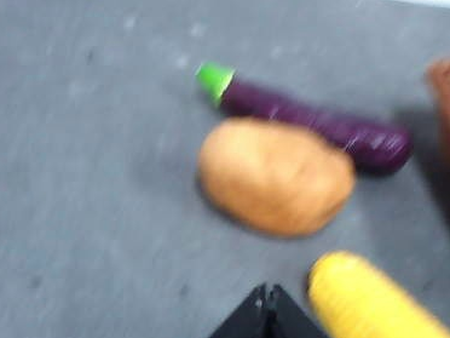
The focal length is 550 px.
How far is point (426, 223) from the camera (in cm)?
38.5
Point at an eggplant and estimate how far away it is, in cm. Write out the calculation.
Pixel: (378, 145)
Opposite edges: (203, 87), (407, 157)
Size in the image = √((407 - 203)² + (157 - 87)²) = 216 px
Actual size ≈ 16.2 cm
Depth = focal length · actual size / size in the image = 550 · 16.2 / 216 = 41.2 cm
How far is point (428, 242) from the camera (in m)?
0.37
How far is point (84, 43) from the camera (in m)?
0.49
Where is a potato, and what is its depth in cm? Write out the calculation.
Pixel: (276, 176)
Opposite edges: (207, 138), (338, 210)
Size in the image = √((338 - 207)² + (210 - 138)²) = 149 px
Actual size ≈ 8.8 cm
Depth = focal length · actual size / size in the image = 550 · 8.8 / 149 = 32.5 cm
